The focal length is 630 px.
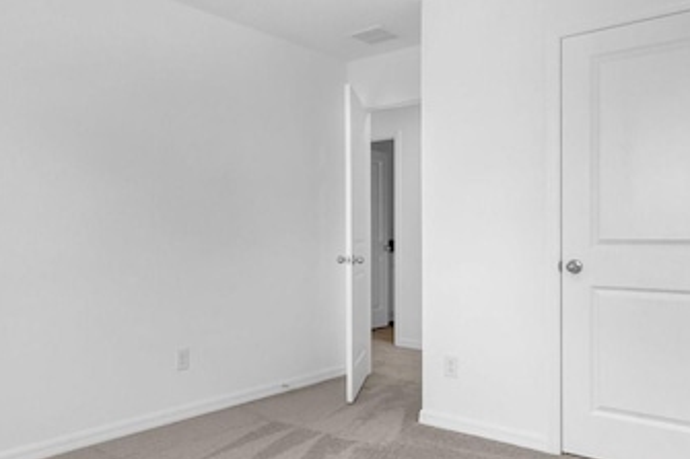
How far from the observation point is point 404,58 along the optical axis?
4927mm

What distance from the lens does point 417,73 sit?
487cm

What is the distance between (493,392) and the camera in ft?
11.4

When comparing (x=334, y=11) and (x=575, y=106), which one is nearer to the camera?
(x=575, y=106)

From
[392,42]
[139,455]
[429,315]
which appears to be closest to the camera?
[139,455]

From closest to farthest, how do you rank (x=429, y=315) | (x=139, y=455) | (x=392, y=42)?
(x=139, y=455) → (x=429, y=315) → (x=392, y=42)

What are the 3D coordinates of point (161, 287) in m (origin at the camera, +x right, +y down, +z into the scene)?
(-1.11, 0.35, 3.72)

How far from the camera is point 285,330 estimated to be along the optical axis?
4.57 metres

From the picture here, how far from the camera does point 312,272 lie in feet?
15.8

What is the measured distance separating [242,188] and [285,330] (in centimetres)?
110

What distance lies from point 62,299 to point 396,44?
299 centimetres

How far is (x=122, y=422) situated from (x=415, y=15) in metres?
3.07

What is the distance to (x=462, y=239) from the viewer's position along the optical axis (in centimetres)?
362

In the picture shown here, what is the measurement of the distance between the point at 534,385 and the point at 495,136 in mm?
1351

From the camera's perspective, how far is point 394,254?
726 cm

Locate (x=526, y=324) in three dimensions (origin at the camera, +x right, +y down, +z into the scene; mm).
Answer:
(960, 510, 3375)

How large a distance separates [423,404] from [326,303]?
1347 mm

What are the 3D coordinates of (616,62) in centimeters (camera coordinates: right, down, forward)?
(130, -79, 311)

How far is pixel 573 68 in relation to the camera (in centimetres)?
323

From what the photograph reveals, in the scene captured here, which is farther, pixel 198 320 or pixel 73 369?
pixel 198 320

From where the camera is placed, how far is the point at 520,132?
340 cm

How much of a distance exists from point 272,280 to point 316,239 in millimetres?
553
